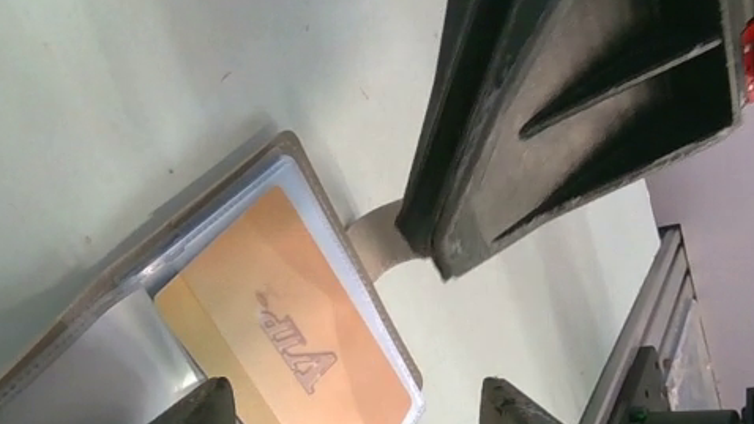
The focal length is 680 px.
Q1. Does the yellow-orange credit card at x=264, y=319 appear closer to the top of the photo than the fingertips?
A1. Yes.

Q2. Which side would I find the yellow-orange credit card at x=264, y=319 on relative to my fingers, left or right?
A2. Left, that's it.

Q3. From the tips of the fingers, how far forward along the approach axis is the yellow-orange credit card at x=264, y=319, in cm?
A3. The yellow-orange credit card at x=264, y=319: 3.2 cm.

